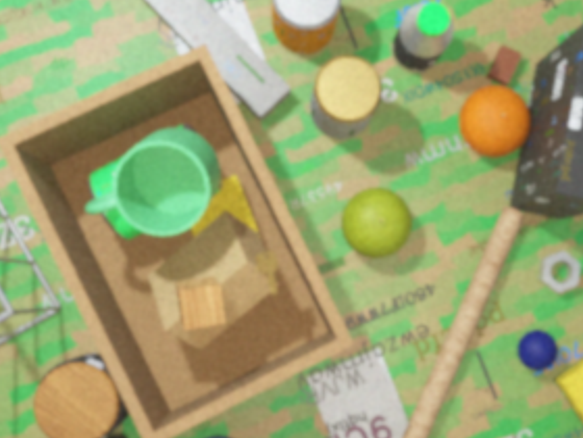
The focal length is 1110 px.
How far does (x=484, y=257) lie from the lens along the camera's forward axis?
1149mm

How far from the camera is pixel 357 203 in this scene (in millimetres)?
1114

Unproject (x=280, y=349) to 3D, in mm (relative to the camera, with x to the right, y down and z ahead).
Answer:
(-11, 135, 1156)

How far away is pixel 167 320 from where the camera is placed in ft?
3.48

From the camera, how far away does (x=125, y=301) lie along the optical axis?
1.16m

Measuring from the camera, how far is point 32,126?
999mm

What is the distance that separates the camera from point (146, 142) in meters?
0.98

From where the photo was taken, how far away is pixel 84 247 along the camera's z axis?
1.12 m

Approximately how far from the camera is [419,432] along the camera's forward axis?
1.13 m

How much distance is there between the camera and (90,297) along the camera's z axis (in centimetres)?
100.6
